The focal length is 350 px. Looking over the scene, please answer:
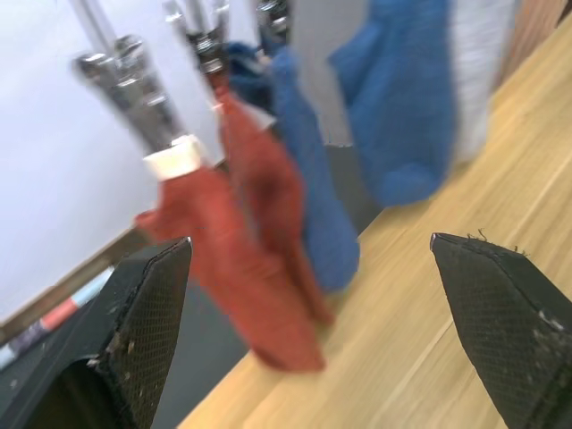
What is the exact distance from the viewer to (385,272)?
1.074ft

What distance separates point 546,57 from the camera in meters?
0.457

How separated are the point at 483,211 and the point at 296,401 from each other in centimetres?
24.6

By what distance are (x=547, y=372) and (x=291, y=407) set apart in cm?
25.3

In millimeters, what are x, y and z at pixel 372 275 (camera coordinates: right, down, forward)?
(84, 60, 327)

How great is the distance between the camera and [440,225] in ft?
1.109

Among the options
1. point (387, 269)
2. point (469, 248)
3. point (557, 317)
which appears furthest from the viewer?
point (387, 269)

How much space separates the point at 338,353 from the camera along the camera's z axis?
0.295m

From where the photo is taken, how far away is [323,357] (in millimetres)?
290

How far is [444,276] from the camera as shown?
3.89 inches

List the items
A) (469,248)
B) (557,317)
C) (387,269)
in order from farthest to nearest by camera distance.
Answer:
1. (387,269)
2. (469,248)
3. (557,317)

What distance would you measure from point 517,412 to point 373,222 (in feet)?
0.966

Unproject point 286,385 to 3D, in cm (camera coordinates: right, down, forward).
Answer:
(0.3, 14.3, 28.6)

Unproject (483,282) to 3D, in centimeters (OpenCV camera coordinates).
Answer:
(4.5, 1.6, 7.8)

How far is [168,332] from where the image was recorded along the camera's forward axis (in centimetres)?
8.0

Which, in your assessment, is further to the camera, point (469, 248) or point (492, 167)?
point (492, 167)

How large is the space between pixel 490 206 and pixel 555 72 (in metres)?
0.242

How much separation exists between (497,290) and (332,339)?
248 millimetres

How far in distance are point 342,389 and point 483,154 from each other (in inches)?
11.26

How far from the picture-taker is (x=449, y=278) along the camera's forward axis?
9.6 centimetres

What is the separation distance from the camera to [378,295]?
317 millimetres

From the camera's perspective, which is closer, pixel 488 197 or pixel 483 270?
pixel 483 270

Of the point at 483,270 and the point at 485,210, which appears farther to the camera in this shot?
the point at 485,210
